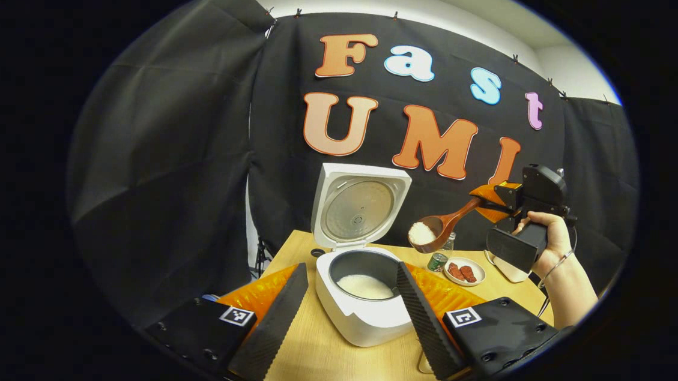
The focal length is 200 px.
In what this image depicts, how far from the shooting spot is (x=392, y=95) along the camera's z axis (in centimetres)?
71.5

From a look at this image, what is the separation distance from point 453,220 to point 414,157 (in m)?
0.535

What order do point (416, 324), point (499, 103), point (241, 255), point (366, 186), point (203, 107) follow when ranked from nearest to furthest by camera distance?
point (416, 324), point (366, 186), point (203, 107), point (499, 103), point (241, 255)

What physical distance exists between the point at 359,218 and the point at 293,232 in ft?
1.600

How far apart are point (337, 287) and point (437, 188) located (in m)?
0.687

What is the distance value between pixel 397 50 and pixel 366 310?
1069mm

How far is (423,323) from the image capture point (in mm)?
73

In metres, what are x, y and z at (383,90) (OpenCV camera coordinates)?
(0.186, -0.496, 0.715)

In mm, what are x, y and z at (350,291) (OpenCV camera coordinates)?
(26, 312, 454)

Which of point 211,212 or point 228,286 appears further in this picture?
point 228,286

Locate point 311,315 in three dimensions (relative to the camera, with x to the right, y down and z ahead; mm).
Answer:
(-78, 369, 396)

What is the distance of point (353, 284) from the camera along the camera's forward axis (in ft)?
1.591

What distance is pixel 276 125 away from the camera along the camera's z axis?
85.4 cm

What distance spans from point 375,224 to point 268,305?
1.472 feet

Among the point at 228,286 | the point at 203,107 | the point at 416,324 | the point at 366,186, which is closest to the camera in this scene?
the point at 416,324

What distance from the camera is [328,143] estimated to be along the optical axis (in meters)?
0.829

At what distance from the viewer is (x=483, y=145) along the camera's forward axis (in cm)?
70.4

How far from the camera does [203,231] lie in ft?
2.168

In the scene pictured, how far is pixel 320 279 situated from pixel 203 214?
60.3 centimetres

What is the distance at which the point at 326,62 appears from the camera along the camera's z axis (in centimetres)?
70.8

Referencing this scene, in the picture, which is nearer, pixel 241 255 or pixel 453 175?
pixel 453 175

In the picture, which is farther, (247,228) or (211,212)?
(247,228)

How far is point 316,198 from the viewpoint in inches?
16.32
